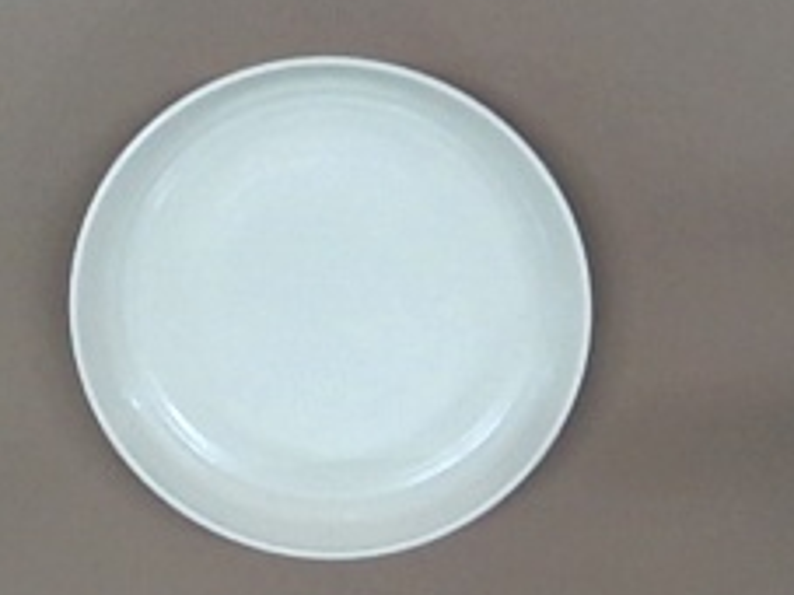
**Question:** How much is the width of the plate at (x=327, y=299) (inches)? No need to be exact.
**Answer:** ~8 in

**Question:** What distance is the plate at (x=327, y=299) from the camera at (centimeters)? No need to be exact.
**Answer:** ~53 cm

